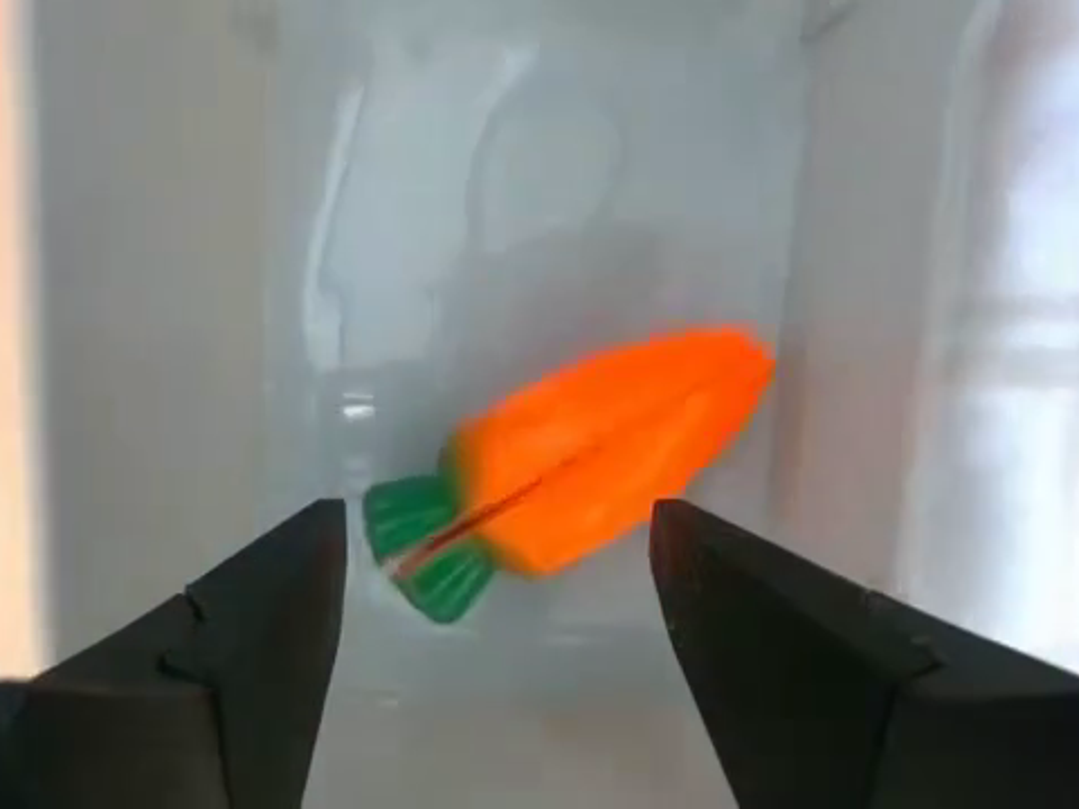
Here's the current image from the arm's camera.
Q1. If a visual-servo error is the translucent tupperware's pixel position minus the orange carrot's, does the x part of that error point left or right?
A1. left

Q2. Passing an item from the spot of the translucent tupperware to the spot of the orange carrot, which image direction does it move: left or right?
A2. right

